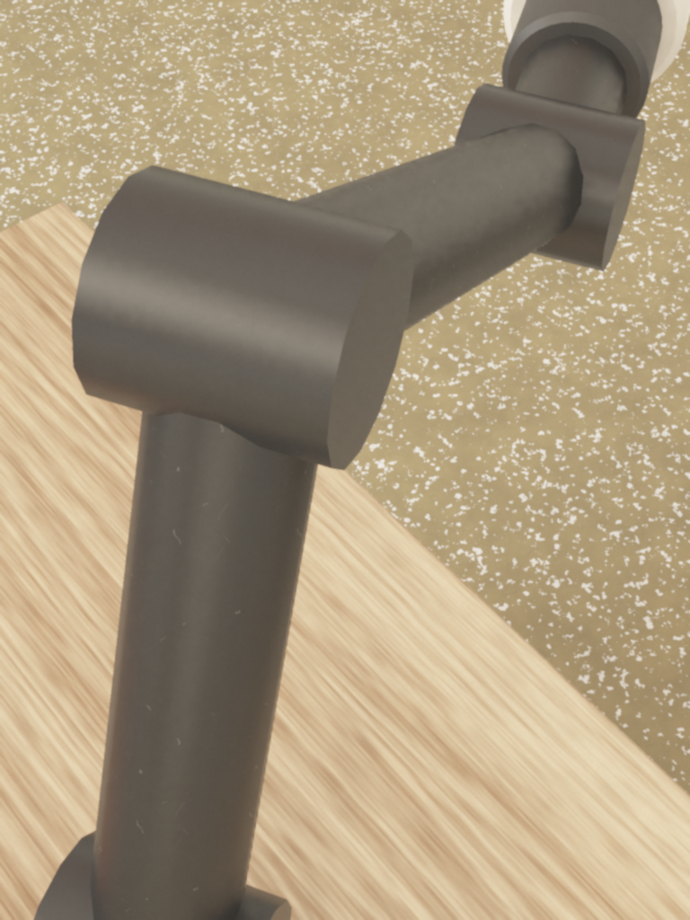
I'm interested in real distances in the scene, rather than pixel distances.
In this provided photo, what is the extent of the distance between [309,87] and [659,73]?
1349mm

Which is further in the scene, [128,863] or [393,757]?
[393,757]

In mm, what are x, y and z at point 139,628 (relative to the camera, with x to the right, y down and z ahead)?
(-51, 42, 366)

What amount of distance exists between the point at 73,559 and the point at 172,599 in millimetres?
292

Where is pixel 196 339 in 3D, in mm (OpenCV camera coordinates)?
(-32, -26, 320)

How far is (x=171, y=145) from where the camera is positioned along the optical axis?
1.871 m

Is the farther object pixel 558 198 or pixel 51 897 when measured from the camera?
pixel 558 198

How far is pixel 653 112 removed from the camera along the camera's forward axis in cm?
192.1

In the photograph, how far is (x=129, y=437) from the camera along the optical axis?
0.683 m

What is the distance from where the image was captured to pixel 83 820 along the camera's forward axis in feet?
1.840

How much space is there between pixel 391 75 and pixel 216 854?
1.693 m

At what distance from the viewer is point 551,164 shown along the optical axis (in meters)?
0.500

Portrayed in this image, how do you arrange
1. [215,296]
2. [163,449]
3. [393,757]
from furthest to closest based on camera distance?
[393,757]
[163,449]
[215,296]

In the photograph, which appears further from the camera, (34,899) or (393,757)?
(393,757)

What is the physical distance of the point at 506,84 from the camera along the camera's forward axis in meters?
0.616

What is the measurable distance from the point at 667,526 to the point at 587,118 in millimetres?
1001

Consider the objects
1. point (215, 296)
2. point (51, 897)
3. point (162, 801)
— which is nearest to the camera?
point (215, 296)

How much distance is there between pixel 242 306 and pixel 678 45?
0.396 metres

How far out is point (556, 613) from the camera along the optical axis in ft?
4.667

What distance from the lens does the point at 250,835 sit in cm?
40.3

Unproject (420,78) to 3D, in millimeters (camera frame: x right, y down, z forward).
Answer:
(100, -507, 1965)

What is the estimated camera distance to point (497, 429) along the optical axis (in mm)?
1572

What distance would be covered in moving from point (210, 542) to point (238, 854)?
104 mm
